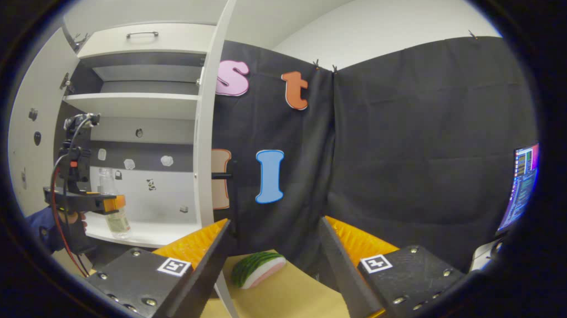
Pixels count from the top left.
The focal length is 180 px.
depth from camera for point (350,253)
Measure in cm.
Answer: 9 cm
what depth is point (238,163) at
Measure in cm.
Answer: 84 cm
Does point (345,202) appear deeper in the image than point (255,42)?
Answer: no
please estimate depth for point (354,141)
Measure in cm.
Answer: 92 cm
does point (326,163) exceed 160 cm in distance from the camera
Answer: no
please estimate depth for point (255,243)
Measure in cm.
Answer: 91 cm
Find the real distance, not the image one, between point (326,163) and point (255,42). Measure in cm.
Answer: 201 cm
